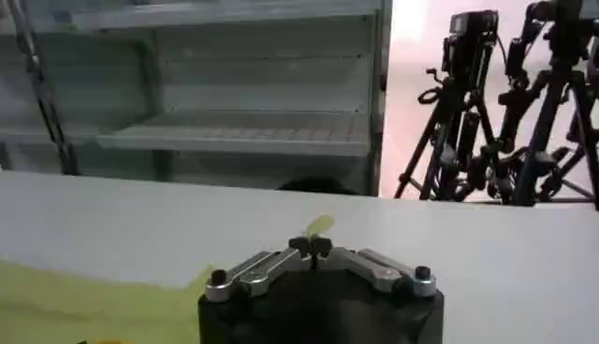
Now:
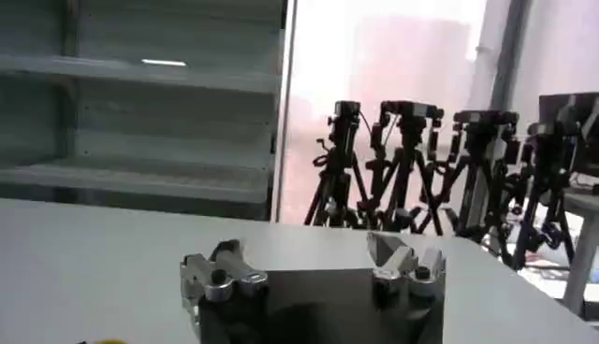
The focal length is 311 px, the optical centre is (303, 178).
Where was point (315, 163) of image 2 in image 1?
[421, 100]
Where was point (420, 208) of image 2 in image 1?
[568, 149]
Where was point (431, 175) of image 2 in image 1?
[592, 103]
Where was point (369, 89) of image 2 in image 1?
out of view
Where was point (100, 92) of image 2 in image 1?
[177, 41]
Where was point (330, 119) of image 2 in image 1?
[447, 41]
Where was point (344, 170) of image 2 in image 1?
[472, 109]
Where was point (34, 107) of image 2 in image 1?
[120, 67]
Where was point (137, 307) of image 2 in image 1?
out of view
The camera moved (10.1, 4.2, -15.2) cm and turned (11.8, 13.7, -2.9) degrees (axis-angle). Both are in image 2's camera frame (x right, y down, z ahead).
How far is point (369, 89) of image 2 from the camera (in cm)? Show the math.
Match in image 1: out of view, so can't triangulate
Estimated depth: about 151.1 cm
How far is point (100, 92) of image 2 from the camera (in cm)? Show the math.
Match in image 1: (177, 41)
Lens distortion: small
With the camera's turn undone = (177, 41) rotated by (-11.8, -13.7, 2.9) degrees = (99, 91)
Disparity in x = 99 - 100 = -1 px, too small to triangulate
Estimated depth: about 132.1 cm
